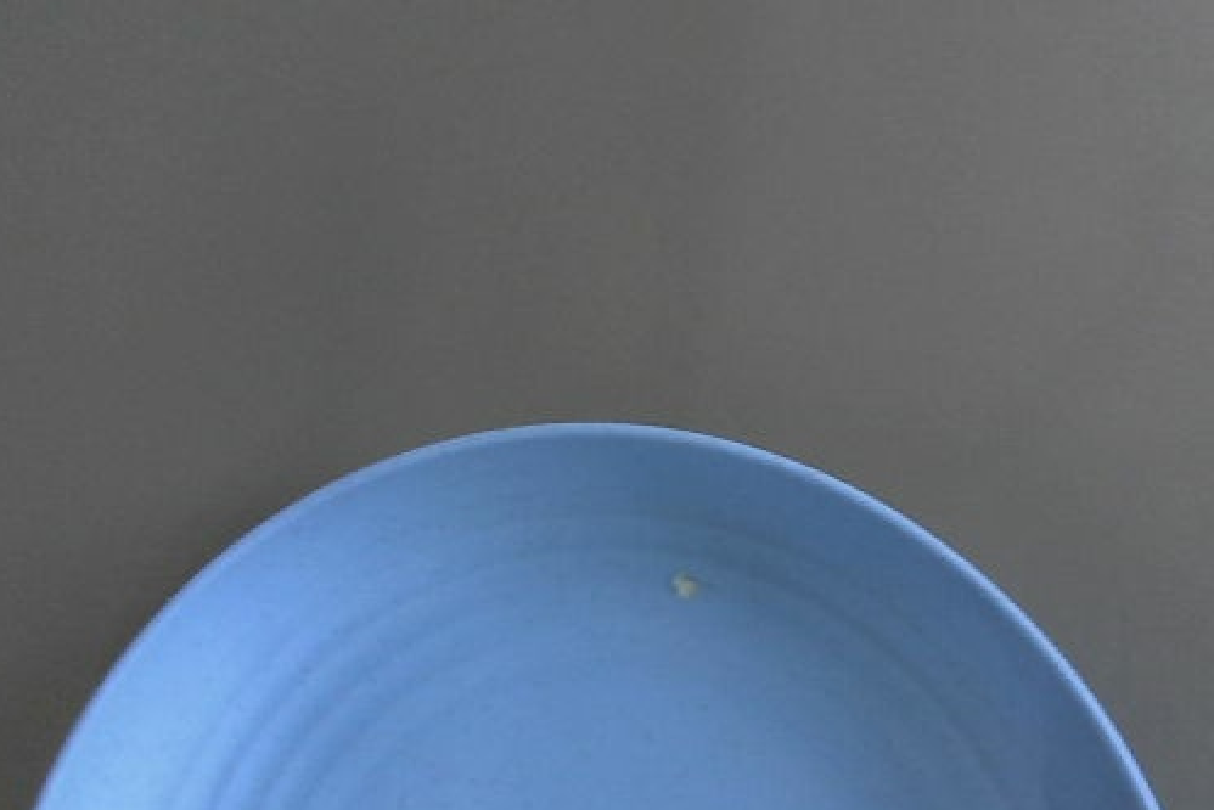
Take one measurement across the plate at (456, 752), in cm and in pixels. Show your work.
True size ≈ 20.3 cm
Edges: (59, 757), (1130, 757)
Apparent size = 1130 - 59 = 1071 px
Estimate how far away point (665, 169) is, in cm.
25.7
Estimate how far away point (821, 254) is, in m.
0.249
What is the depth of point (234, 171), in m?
0.270
